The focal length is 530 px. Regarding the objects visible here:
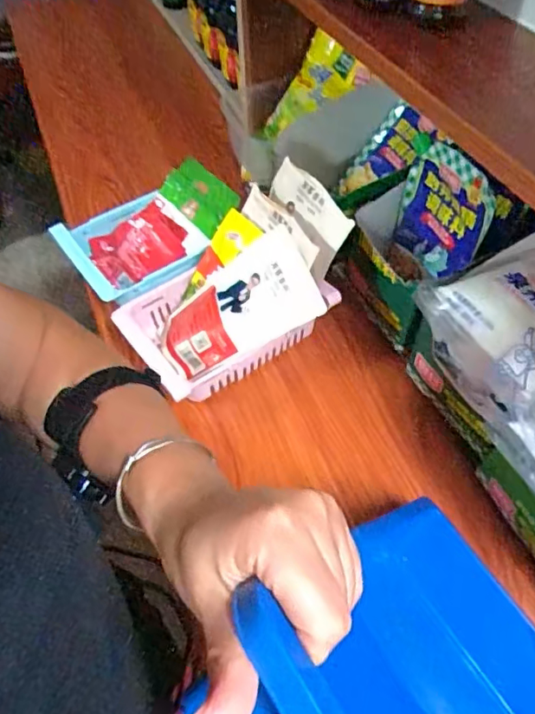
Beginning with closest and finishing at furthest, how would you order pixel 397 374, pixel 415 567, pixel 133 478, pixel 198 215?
1. pixel 133 478
2. pixel 415 567
3. pixel 397 374
4. pixel 198 215

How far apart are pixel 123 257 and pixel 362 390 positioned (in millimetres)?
369

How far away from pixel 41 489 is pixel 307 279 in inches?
29.70

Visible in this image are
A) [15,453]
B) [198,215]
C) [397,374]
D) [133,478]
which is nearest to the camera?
[133,478]

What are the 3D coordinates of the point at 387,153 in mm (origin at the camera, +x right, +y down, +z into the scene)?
(169, -286, 739)

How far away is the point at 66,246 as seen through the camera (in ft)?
2.295

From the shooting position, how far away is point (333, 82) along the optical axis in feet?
2.541

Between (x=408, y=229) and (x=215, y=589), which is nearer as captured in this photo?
(x=215, y=589)

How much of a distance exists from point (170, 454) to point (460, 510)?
0.399 m

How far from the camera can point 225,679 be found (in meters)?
0.168

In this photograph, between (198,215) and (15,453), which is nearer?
(198,215)

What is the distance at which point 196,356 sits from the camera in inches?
24.02

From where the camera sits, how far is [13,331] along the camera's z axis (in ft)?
1.062

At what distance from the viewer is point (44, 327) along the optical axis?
345mm

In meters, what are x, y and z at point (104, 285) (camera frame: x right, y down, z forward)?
(-0.206, -0.090, 0.665)

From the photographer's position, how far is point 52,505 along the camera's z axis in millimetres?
1022

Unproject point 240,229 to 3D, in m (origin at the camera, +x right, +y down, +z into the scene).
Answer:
(-0.033, -0.152, 0.628)

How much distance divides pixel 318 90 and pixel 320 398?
0.482m

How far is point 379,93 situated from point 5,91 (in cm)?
116.9

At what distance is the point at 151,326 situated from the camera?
2.257ft

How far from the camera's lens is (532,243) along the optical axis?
53.1 centimetres

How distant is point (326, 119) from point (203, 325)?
42.3cm
